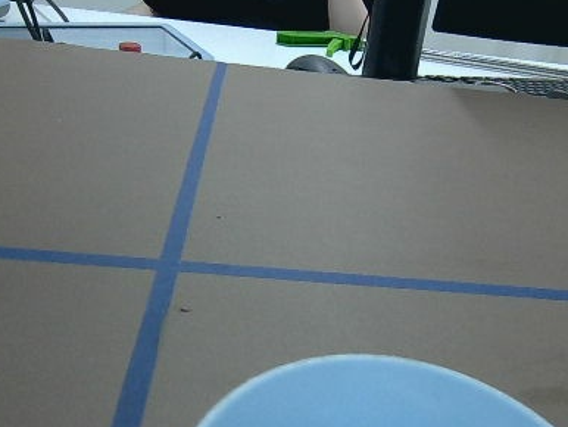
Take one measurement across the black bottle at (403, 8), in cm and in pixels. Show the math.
Physical span ~ 6.4 cm
Edges: (374, 3), (427, 12)
Span in the image = sqrt((427 - 374)**2 + (12 - 3)**2) = 54 px
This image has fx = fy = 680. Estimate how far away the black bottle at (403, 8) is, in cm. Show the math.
Distance from the camera = focal length * physical span / span in the image = 680 * 6.4 / 54 = 80.6 cm
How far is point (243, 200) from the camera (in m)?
0.409
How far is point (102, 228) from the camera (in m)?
0.358
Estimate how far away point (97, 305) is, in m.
0.300
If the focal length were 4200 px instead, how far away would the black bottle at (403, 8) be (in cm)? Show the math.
Distance from the camera = focal length * physical span / span in the image = 4200 * 6.4 / 54 = 497.8 cm
